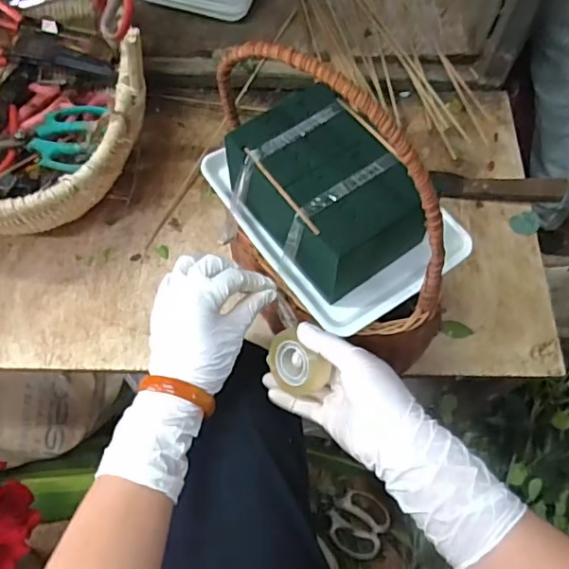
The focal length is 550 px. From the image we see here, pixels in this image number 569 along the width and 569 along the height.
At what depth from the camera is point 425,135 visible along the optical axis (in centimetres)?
75.6

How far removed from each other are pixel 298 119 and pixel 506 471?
655mm

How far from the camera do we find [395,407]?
392 mm

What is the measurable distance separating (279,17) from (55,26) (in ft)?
1.05

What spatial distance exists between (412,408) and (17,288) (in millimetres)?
480

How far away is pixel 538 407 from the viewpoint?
2.794ft

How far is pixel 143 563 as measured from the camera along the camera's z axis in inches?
13.94

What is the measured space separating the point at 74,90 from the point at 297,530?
598 mm

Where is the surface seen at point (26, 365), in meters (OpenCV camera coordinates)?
(-0.280, 0.089, 0.603)

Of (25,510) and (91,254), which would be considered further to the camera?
(91,254)

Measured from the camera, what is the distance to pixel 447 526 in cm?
36.2

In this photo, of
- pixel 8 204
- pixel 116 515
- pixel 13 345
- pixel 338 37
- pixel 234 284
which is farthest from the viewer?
pixel 338 37

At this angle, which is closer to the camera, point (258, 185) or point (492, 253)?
point (258, 185)

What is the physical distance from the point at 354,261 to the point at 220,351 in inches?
5.11

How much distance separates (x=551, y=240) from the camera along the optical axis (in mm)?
1138

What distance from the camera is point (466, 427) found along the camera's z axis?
850mm

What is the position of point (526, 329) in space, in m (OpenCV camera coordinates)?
(0.275, 0.052, 0.621)

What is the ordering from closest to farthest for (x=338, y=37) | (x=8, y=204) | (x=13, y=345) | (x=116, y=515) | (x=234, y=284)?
(x=116, y=515) → (x=234, y=284) → (x=8, y=204) → (x=13, y=345) → (x=338, y=37)

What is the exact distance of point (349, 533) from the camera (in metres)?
0.90

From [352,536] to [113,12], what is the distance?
0.83 meters

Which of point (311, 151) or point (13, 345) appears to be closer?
point (311, 151)

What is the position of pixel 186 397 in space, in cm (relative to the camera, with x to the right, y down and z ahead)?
(-7.6, 8.7, 42.7)

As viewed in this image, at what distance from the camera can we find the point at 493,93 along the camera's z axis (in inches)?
31.34
